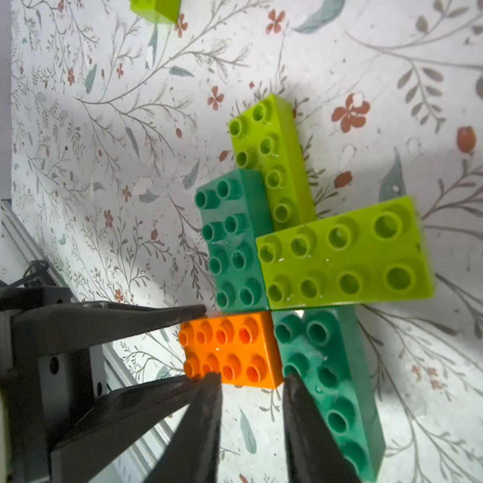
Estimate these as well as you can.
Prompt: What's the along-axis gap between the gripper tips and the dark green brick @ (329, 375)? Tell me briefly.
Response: Roughly 1.1 cm.

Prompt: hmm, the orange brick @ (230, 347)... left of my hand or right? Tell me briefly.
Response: Left.

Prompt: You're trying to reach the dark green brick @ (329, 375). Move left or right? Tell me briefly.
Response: Right, judging by the image.

